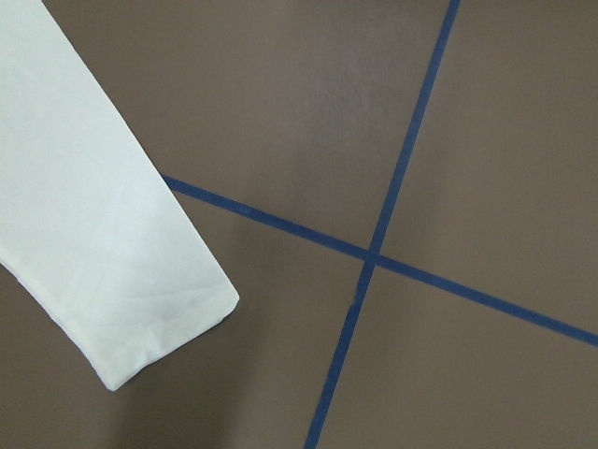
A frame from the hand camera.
1. From where this photo was taken, how far away is pixel (x=376, y=184) (m)? Use a full sentence.
The estimated depth of pixel (x=376, y=184) from the camera is 0.397 m.
2. How far apart are pixel (x=376, y=184) and pixel (x=519, y=135) in real space, point to point (m)? Use a full sentence.
From pixel (x=376, y=184) to pixel (x=519, y=135) it is 0.152 m.
3. What's the camera's distance to pixel (x=36, y=283) (m)? Use a full sentence.
Looking through the camera, pixel (x=36, y=283) is about 0.356 m away.
4. Is pixel (x=64, y=355) set back farther from the camera than pixel (x=519, y=135)?
Nope.
5. I'd like to know the distance between pixel (x=36, y=283) and pixel (x=64, y=355). Use m. Use a full sentence.
Between pixel (x=36, y=283) and pixel (x=64, y=355), the distance is 0.063 m.
6. Say the depth of pixel (x=201, y=211). Use m. Use a full sentence.
The camera sees pixel (x=201, y=211) at a depth of 0.381 m.
7. Give me the depth of pixel (x=290, y=129). Use m. Use a full sentence.
The camera is separated from pixel (x=290, y=129) by 0.400 m.
